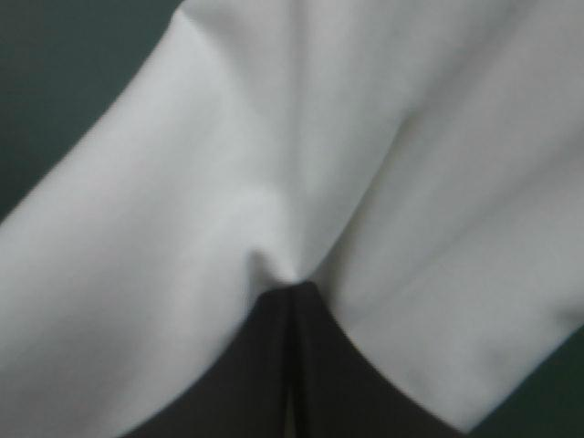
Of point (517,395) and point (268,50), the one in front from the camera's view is point (268,50).
